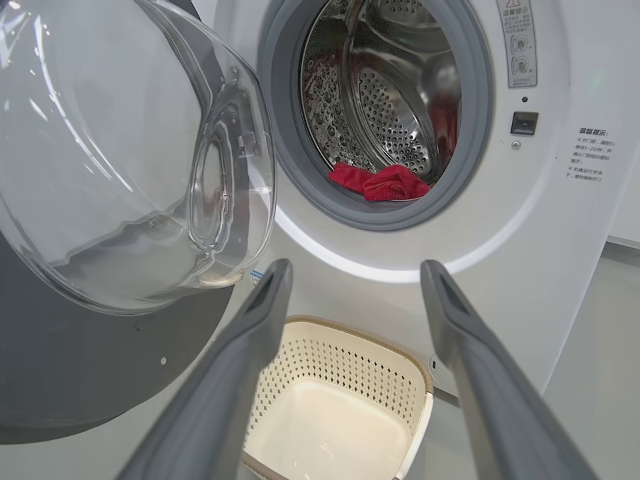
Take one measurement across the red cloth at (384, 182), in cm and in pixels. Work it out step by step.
True span ≈ 13.6 cm
Edge pixels: (335, 182), (424, 183)
Apparent span = √((424 − 335)² + (183 − 182)²) = 89 px
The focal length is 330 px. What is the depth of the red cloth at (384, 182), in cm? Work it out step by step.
Distance = focal length × true span / apparent span = 330 × 13.6 / 89 = 50.4 cm
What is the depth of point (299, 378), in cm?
57.2
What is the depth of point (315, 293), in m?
0.578
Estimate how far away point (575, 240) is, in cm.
30.6
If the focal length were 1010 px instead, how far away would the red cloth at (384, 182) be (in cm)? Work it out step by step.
Distance = focal length × true span / apparent span = 1010 × 13.6 / 89 = 154.3 cm
